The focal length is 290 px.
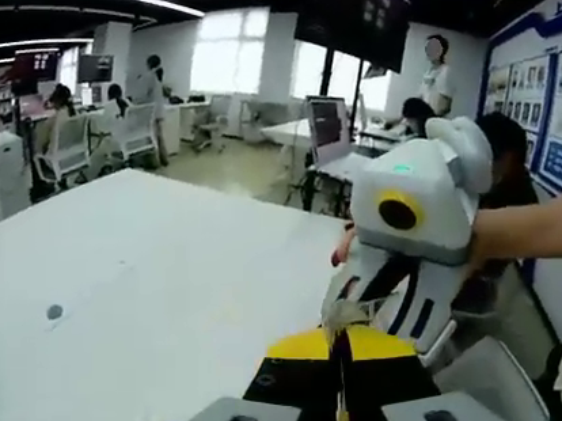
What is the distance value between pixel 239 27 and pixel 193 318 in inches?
217.99

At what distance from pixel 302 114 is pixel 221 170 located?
6.054 ft

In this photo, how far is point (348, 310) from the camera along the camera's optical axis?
0.115 meters

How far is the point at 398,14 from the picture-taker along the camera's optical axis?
0.875 m

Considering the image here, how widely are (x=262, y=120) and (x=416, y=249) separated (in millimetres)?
5037

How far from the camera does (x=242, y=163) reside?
407.7 cm

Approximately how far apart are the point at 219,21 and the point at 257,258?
5663 millimetres

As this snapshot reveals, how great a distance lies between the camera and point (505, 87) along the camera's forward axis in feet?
7.792

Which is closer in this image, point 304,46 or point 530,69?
point 530,69

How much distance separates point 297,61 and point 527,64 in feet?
12.032

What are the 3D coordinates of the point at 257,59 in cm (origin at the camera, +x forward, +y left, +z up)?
(472.4, 53.5, 271.7)

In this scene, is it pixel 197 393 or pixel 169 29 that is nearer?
pixel 197 393

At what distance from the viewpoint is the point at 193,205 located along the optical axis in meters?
0.877

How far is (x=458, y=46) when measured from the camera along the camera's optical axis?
334.6 cm

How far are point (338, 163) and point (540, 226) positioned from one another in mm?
850

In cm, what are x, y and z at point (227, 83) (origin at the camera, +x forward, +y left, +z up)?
(502.2, 109.7, 235.3)

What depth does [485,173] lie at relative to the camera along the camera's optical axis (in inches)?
5.11

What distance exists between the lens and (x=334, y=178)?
0.887 m

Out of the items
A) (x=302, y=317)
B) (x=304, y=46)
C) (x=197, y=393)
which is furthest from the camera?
(x=304, y=46)

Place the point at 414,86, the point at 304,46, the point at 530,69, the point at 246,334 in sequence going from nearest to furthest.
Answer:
the point at 246,334, the point at 530,69, the point at 414,86, the point at 304,46

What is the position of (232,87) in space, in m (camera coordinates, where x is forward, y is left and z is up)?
(5.026, 0.982, 2.266)

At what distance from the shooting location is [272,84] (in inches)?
188.58

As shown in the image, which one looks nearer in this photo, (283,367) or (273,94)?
(283,367)
